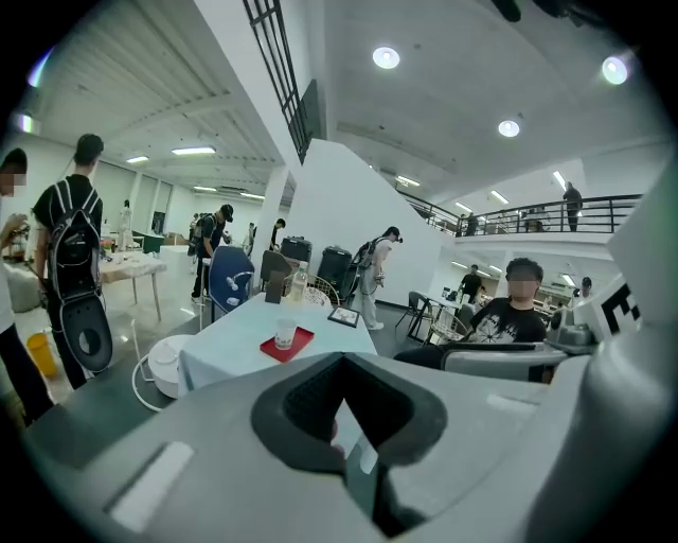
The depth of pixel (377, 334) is 2.31 m.
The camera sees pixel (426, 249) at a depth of 3.62 m.
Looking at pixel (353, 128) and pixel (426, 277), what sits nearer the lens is pixel (426, 277).
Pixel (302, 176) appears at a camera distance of 3.20 m.
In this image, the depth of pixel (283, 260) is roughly 1.80 m.
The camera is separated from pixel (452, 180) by 4.78 m.
